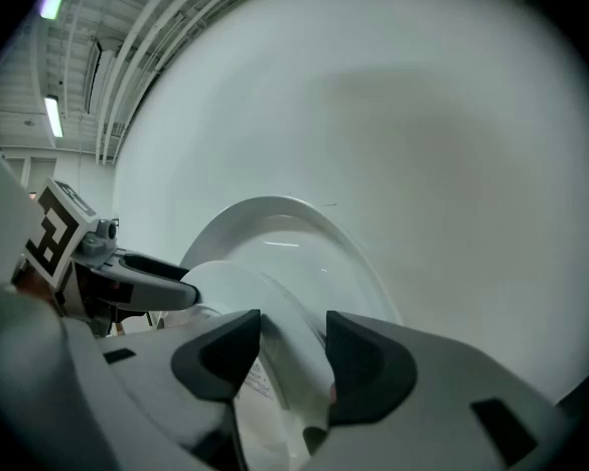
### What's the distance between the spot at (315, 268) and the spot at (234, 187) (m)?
roughly 0.228m

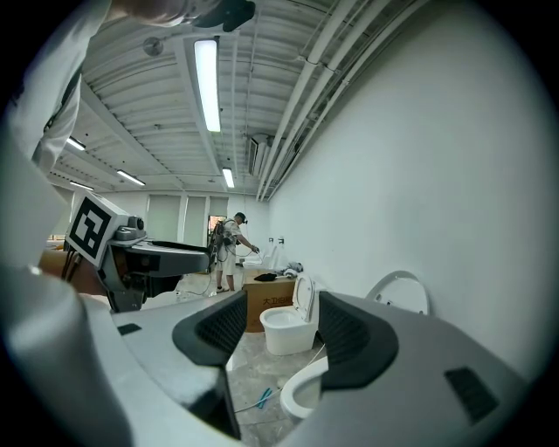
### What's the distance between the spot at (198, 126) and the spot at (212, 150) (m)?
roughly 0.758m

